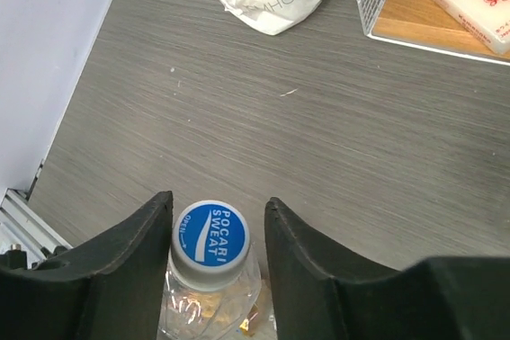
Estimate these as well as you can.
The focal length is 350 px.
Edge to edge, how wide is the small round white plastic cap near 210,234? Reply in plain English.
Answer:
The small round white plastic cap near 210,234 measures 28 millimeters across.
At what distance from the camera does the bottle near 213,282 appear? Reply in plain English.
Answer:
Looking through the camera, the bottle near 213,282 is about 131 millimeters away.
